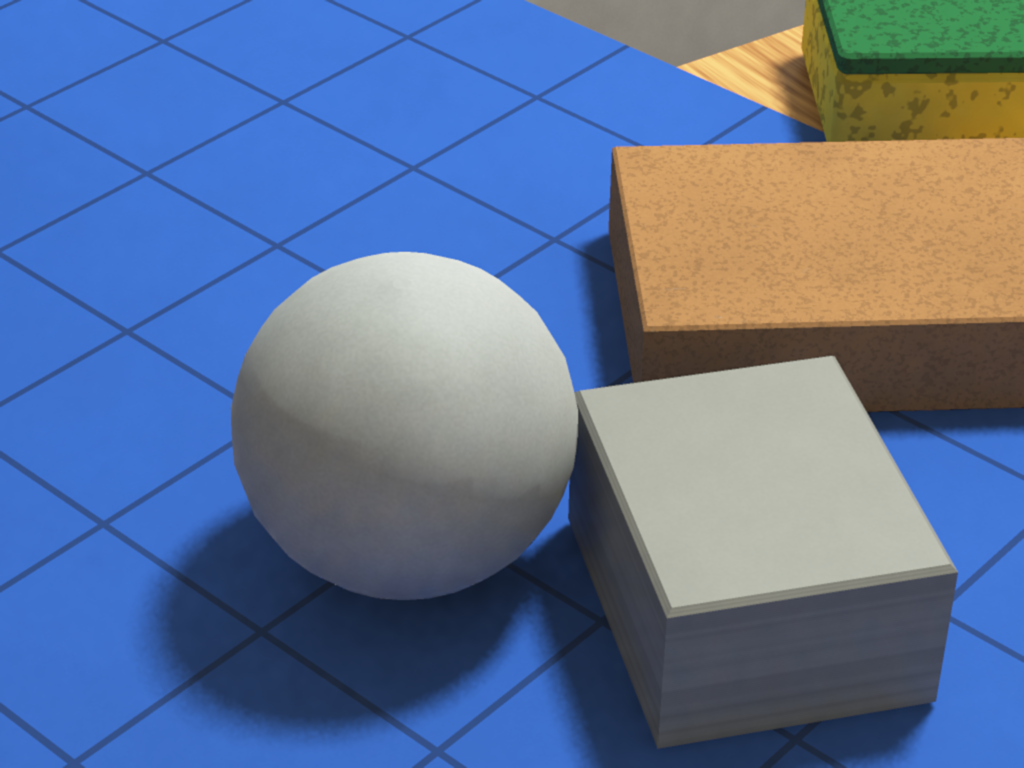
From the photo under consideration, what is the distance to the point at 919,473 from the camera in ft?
1.630

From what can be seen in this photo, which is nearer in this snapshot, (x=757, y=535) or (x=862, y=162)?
(x=757, y=535)

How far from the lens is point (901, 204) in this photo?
1.750 ft

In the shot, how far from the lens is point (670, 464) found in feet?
1.454

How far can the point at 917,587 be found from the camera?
16.62 inches

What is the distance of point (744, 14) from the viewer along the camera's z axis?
1.120 m

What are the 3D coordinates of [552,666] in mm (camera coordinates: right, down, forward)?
(8, 54, 450)

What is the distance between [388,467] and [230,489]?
78 mm

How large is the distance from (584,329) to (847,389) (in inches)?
3.54

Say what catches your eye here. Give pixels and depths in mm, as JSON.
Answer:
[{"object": "block", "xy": [757, 551], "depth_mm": 424}]

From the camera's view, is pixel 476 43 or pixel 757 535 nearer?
pixel 757 535

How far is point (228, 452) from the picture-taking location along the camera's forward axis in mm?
500

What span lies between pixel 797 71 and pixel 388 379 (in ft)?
0.807

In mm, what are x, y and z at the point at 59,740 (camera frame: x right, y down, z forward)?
(-83, 66, 433)

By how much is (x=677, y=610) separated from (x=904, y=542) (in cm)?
4.6

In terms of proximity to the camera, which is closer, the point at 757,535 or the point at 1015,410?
the point at 757,535

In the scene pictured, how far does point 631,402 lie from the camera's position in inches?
18.03

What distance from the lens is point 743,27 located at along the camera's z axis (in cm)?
112.4
